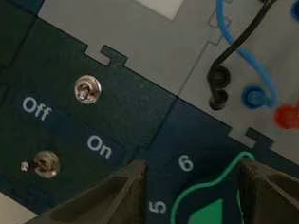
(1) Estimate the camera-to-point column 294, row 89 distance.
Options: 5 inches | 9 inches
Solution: 9 inches
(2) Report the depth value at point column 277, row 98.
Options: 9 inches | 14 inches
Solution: 9 inches
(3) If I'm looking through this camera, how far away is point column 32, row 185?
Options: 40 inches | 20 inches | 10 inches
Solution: 10 inches
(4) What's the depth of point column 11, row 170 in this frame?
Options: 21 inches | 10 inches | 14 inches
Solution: 10 inches
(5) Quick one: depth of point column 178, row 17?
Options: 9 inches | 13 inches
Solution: 9 inches
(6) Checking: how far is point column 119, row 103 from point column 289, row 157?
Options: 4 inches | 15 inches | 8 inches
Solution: 4 inches
